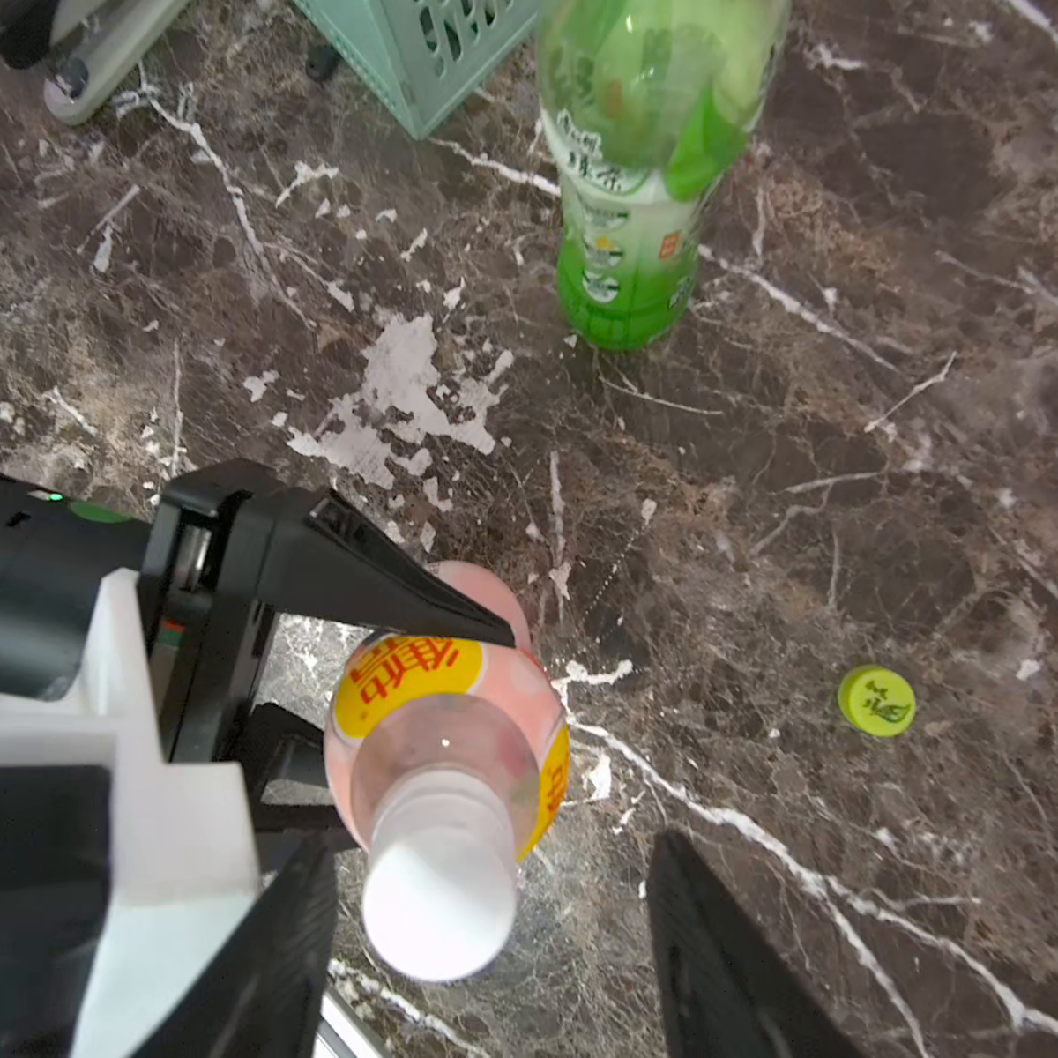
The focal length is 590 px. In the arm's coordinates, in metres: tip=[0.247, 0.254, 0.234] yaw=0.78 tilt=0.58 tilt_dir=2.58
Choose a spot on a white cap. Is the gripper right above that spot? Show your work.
White cap: at (438, 905)
Where the gripper would land: (512, 805)
Offset right in the picture ≈ -0.012 m
Offset up in the picture ≈ -0.012 m
Picture right, in the arm's axes = (cos(yaw), sin(yaw)) = (cos(0.78), sin(0.78)) = (0.711, 0.703)
Picture up, in the arm's axes = (-sin(yaw), cos(yaw)) = (-0.703, 0.711)
Move = offset right × picture right + offset up × picture up = -0.012 × (0.711, 0.703) + (-0.012) × (-0.703, 0.711) = (0.000, -0.017) m
Target = tip + move = (0.247, 0.254) + (0.000, -0.017) = (0.247, 0.237) m
Length of the move = √(0.000² + (-0.017)²) = 0.017 m
Lined up (within 0.02 m)? 0.017 < 0.02, so yes
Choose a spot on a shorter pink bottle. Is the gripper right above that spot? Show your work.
Shorter pink bottle: at (444, 725)
Where the gripper would land: (512, 805)
Offset right in the picture ≈ -0.018 m
Offset up in the picture ≈ 0.012 m
Picture right, in the arm's axes = (cos(yaw), sin(yaw)) = (cos(0.78), sin(0.78)) = (0.711, 0.703)
Picture up, in the arm's axes = (-sin(yaw), cos(yaw)) = (-0.703, 0.711)
Move = offset right × picture right + offset up × picture up = -0.018 × (0.711, 0.703) + 0.012 × (-0.703, 0.711) = (-0.021, -0.004) m
Target = tip + move = (0.247, 0.254) + (-0.021, -0.004) = (0.226, 0.250) m
Length of the move = √((-0.021)² + (-0.004)²) = 0.021 m
Lined up (within 0.02 m)? 0.021 ≥ 0.02, so no
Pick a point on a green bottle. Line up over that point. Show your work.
Green bottle: at (656, 71)
Where the gripper would land: (512, 805)
Offset right in the picture ≈ 0.034 m
Offset up in the picture ≈ 0.162 m
Picture right, in the arm's axes = (cos(yaw), sin(yaw)) = (cos(0.78), sin(0.78)) = (0.711, 0.703)
Picture up, in the arm's axes = (-sin(yaw), cos(yaw)) = (-0.703, 0.711)
Move = offset right × picture right + offset up × picture up = 0.034 × (0.711, 0.703) + 0.162 × (-0.703, 0.711) = (-0.090, 0.139) m
Target = tip + move = (0.247, 0.254) + (-0.090, 0.139) = (0.157, 0.393) m
Length of the move = √((-0.090)² + 0.139²) = 0.166 m
Lined up before the move (within 0.02 m)? 0.166 ≥ 0.02, so no
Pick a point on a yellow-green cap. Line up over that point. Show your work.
Yellow-green cap: at (874, 696)
Where the gripper would land: (512, 805)
Offset right in the picture ≈ 0.155 m
Offset up in the picture ≈ -0.001 m
Picture right, in the arm's axes = (cos(yaw), sin(yaw)) = (cos(0.78), sin(0.78)) = (0.711, 0.703)
Picture up, in the arm's axes = (-sin(yaw), cos(yaw)) = (-0.703, 0.711)
Move = offset right × picture right + offset up × picture up = 0.155 × (0.711, 0.703) + (-0.001) × (-0.703, 0.711) = (0.111, 0.108) m
Target = tip + move = (0.247, 0.254) + (0.111, 0.108) = (0.358, 0.362) m
Length of the move = √(0.111² + 0.108²) = 0.155 m
Lined up before the move (within 0.02 m)? 0.155 ≥ 0.02, so no
